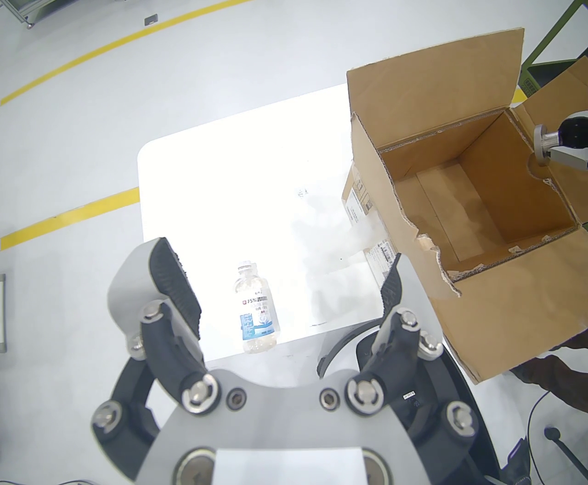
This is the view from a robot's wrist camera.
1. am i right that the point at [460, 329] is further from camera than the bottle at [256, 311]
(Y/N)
N
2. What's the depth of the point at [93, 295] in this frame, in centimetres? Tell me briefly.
The distance between the lens and the point at [93, 295] is 51.0 centimetres.
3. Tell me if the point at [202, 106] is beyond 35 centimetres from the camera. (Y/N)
Y
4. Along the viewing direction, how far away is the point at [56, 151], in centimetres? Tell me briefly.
The camera sees the point at [56, 151] at a depth of 61.1 centimetres.
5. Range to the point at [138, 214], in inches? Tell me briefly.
The estimated depth of the point at [138, 214] from the camera is 20.8 inches.
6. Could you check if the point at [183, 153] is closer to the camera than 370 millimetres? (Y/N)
N
